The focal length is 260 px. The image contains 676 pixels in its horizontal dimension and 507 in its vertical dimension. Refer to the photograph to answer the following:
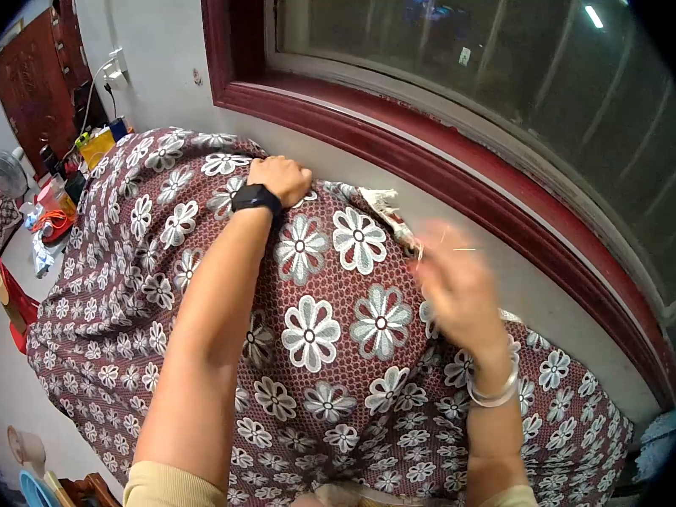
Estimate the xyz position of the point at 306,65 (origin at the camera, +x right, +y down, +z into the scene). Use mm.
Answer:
(-50, -323, 356)

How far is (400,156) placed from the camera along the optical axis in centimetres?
30.1

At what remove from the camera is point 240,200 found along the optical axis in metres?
0.303

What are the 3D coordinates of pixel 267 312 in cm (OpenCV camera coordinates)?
(-8.9, 7.5, 31.5)

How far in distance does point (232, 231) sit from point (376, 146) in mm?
203

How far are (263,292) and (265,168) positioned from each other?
18.4 centimetres

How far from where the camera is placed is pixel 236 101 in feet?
1.215

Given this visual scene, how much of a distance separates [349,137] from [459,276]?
22.4 centimetres

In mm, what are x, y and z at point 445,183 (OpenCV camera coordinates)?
(132, -86, 291)

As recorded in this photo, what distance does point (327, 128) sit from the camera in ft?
1.081

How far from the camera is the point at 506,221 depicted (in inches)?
10.65

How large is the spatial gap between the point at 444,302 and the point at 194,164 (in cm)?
43.6

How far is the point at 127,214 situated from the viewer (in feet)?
1.325

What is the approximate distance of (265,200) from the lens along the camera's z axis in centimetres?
31.0

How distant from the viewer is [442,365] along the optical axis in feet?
1.170

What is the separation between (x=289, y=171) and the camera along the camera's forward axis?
36.2 cm
